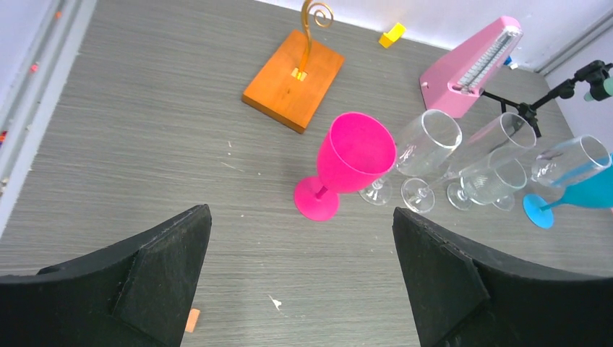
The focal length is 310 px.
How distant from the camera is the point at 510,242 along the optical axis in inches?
22.66

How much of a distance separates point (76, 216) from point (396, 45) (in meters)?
0.71

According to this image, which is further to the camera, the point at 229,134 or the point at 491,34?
the point at 491,34

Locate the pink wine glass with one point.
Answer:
(347, 163)

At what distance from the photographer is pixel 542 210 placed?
0.63 metres

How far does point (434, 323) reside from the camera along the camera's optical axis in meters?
0.10

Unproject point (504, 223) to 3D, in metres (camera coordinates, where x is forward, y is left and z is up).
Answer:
(0.591, -0.378, -0.095)

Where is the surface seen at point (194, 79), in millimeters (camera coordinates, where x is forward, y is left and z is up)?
(525, 189, 159)

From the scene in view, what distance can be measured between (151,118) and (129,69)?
0.330ft

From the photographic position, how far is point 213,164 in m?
0.47

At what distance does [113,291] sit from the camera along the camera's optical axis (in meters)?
0.07

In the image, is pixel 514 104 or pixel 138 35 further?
pixel 514 104

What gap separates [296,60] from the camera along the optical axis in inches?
23.23

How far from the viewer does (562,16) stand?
0.77 meters

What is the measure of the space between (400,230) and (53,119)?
49.7 cm

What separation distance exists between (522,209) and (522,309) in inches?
27.06

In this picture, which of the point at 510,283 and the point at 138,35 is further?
the point at 138,35

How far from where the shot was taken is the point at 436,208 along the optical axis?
1.830 feet
